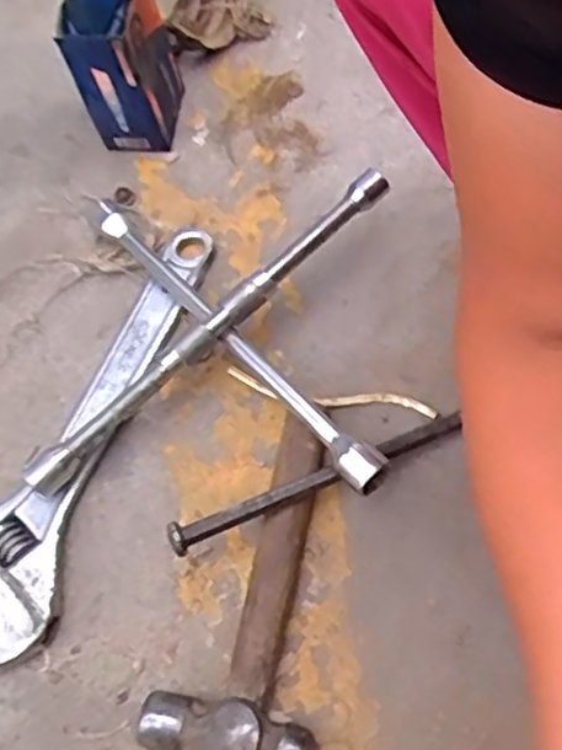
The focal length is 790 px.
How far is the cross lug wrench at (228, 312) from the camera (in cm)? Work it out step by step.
Opposite edges: (36, 463), (387, 463)
Actual size parallel to the image plane ≈ 26.9 cm
Size in the image = 387 - 36 = 351 px
Depth = focal length * actual size / size in the image = 790 * 26.9 / 351 = 60.5 cm
